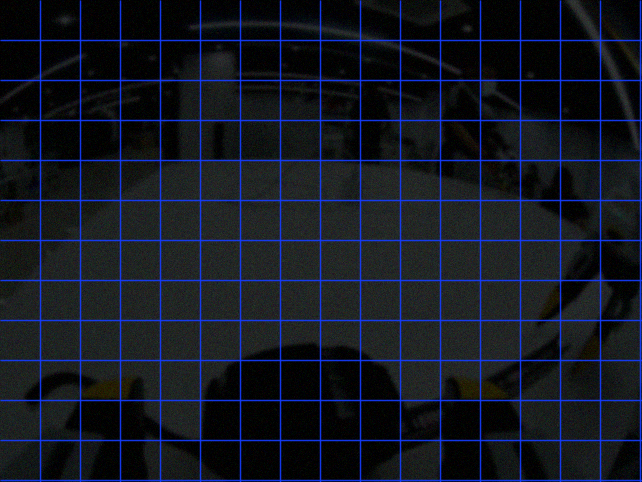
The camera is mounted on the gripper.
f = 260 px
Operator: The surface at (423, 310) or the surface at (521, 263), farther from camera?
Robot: The surface at (521, 263).
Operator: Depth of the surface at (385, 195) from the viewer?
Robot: Looks like 665 millimeters.
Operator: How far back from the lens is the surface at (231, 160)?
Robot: I'd say 962 millimeters.
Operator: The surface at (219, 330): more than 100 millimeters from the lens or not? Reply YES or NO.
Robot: YES
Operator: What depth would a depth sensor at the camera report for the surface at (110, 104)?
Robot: It's roughly 3643 millimeters from the lens.
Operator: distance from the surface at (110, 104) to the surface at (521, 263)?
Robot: Somewhere around 6607 millimeters.
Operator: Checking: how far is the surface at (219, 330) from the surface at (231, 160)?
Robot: I'd say 903 millimeters.
